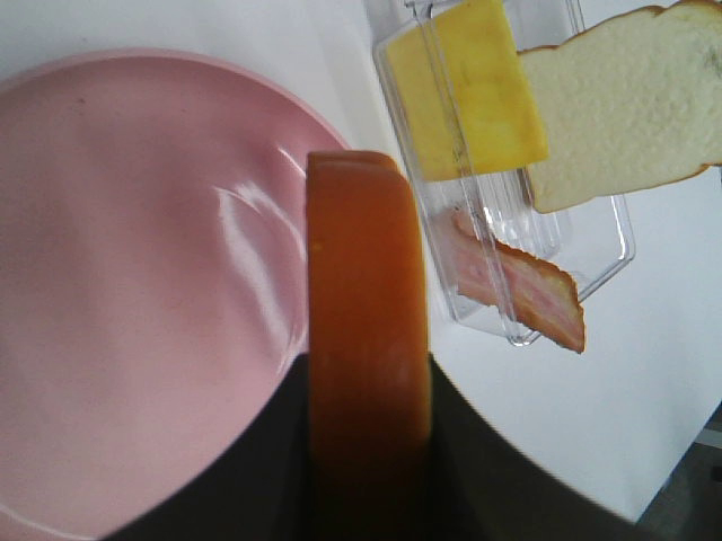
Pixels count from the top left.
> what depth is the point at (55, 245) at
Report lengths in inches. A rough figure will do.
~8 inches.
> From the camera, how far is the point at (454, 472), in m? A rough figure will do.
~0.07 metres.
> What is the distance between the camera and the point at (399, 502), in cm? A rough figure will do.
~8 centimetres.
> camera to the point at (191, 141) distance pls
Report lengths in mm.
~241 millimetres.
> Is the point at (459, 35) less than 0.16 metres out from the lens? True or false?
False.
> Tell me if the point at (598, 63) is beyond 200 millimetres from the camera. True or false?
True.
